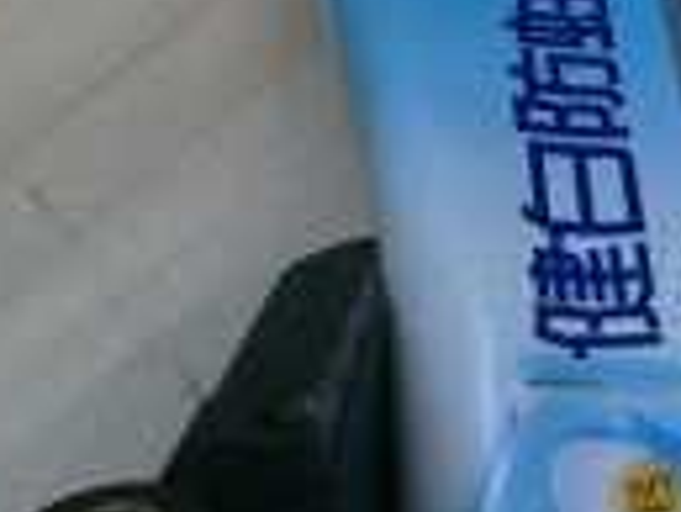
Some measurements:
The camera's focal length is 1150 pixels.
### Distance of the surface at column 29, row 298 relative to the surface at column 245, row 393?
approx. 5.2 centimeters

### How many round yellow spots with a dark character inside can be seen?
Just one

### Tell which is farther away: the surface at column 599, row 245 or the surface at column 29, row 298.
the surface at column 29, row 298

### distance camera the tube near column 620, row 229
approx. 8.1 centimeters

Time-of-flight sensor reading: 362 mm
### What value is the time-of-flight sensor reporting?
The time-of-flight sensor is reporting 362 mm.

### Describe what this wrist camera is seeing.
A blue and white package with large dark blue Chinese characters fills the right side of the view. A dark, angular part, likely the gripper's, sits against it at the bottom. Behind them is a pale, blurry surface with faint diagonal lines.

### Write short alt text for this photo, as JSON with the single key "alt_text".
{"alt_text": "Blurry close-up of a blue and white package with Chinese lettering beside a dark gripper part, over a pale surface"}

